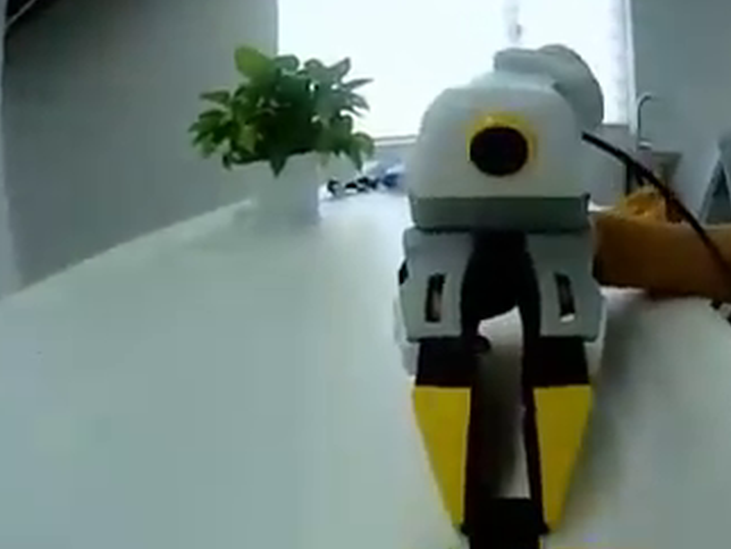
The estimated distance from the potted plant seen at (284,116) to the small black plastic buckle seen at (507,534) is 34 in.
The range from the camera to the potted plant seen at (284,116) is 34 in.
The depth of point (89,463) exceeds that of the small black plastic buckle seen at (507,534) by 3 in.
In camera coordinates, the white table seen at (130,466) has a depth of 8 in.
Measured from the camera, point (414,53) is 88 in away.
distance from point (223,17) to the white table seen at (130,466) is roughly 107 in
